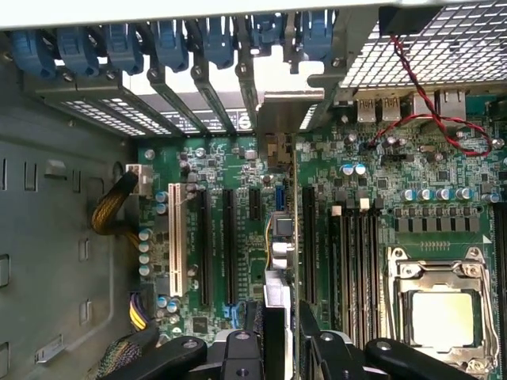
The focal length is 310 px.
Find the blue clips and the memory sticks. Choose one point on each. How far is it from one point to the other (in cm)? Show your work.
Blue clips: at (170, 43), depth ≈ 12.6 cm
Memory sticks: at (356, 253), depth ≈ 23.7 cm
Offset in the image plane ≈ 15.5 cm
Depth offset = 23.7 − 12.6 = 11.1 cm
Straight-line distance = √(offset in the image plane² + depth offset²) = √(15.5² + 11.1²) = 19.1 cm
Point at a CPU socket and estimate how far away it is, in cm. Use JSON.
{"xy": [436, 313], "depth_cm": 22.8}
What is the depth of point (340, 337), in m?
0.097
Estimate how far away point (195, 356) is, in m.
0.088
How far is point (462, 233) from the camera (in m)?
0.234
